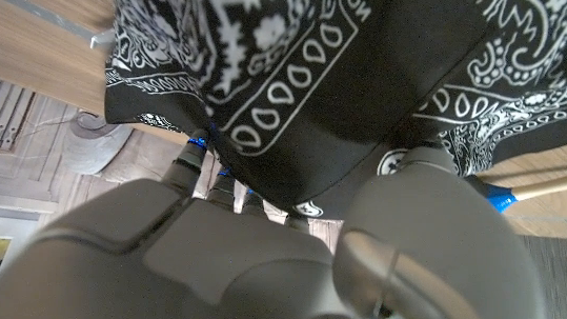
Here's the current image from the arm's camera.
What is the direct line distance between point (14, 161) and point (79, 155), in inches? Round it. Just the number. 3
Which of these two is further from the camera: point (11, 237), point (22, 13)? point (11, 237)
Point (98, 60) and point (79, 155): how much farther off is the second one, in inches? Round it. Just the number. 7
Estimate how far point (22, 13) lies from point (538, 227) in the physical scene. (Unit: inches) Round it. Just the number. 36
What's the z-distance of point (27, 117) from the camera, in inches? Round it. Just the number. 16
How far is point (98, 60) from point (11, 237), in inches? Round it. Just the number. 13
